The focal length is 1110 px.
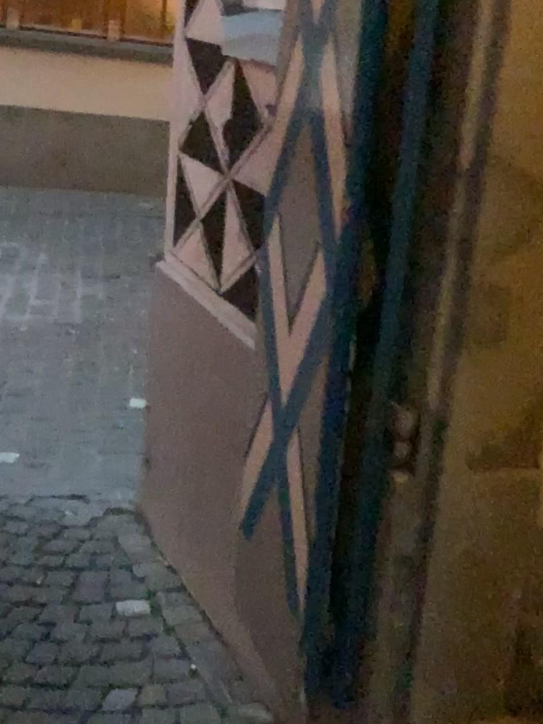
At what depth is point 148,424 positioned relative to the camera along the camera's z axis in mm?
2947

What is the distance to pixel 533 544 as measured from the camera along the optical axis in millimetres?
1750

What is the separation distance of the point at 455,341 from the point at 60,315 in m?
3.53

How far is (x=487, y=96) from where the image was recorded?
1520 mm

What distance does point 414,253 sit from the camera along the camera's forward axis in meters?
1.62

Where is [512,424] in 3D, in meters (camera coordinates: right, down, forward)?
(0.37, 0.10, 1.69)

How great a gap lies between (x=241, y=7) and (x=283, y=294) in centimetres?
79

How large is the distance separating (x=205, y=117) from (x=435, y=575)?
4.36 feet

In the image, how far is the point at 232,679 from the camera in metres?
2.28

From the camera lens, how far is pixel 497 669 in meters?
1.83

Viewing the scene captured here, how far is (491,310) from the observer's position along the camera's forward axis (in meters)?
1.64

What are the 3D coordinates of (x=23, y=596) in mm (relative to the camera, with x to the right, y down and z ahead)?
(-583, 553, 2622)

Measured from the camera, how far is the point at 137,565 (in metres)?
2.79

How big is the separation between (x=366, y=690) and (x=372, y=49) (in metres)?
1.02

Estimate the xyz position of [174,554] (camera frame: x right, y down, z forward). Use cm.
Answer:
(-24, 48, 276)

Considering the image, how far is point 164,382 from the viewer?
2869mm
